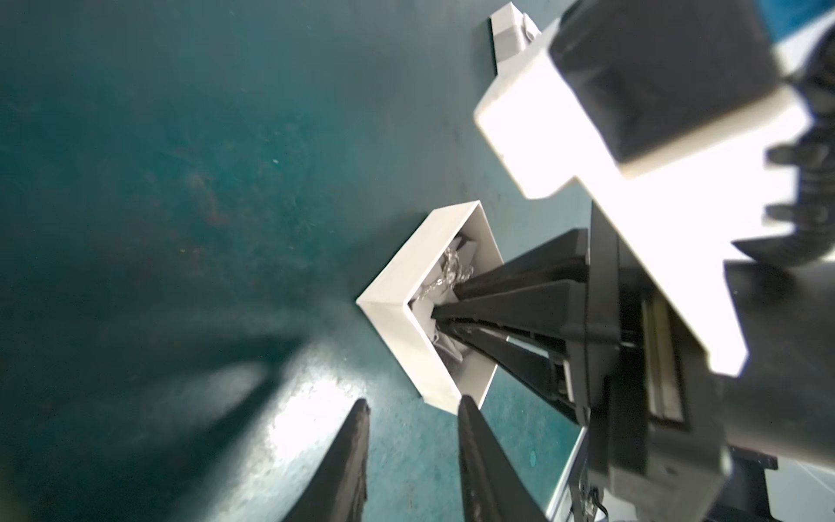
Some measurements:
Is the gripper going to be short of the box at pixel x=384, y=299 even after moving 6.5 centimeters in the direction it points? no
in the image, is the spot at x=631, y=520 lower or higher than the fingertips lower
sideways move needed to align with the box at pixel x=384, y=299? left by 12 millimeters
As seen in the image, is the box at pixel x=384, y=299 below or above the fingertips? above
